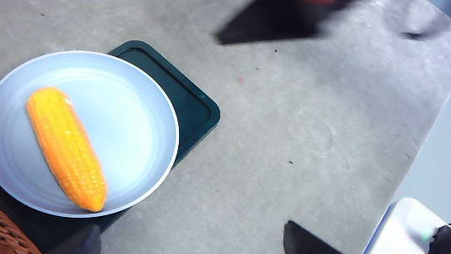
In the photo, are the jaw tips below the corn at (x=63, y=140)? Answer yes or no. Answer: Yes
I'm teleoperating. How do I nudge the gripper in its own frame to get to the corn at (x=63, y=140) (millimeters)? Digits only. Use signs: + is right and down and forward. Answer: (-131, 59, 250)
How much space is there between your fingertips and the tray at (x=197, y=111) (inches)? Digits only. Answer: 14.5
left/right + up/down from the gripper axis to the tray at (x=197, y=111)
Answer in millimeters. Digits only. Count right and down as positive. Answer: (4, 61)
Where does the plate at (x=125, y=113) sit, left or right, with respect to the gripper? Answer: left
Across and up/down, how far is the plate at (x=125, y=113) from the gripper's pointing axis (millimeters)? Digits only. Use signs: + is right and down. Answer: (-84, 55)
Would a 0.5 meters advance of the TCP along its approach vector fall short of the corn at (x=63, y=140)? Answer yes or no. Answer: No
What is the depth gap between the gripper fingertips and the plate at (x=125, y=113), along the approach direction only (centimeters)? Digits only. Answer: 33.5
